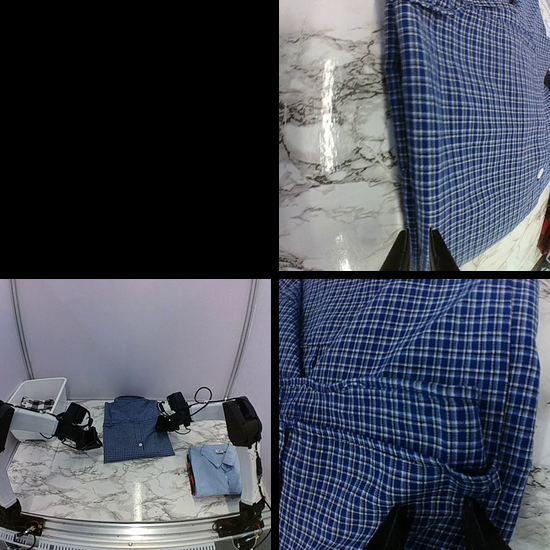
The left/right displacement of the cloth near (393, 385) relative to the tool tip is 2.0cm left.
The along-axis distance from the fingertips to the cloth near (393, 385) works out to 4.1cm.
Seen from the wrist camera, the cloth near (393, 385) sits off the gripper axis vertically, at 5.1cm up.
